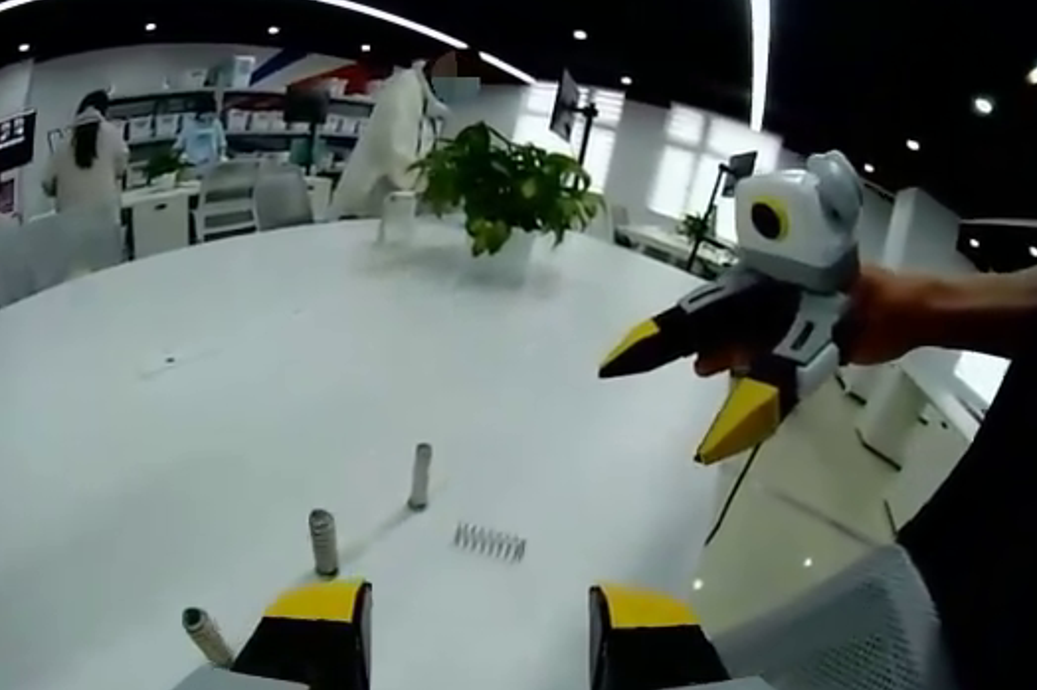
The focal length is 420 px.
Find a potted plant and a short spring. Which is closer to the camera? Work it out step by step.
Potted plant: pixel (519, 190), depth ≈ 71.6 cm
Short spring: pixel (483, 540), depth ≈ 29.7 cm
Compare the depths: 29.7 < 71.6
Closer to the camera: short spring
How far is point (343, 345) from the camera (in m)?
0.514
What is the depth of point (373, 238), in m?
1.057
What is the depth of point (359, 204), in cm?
143.2
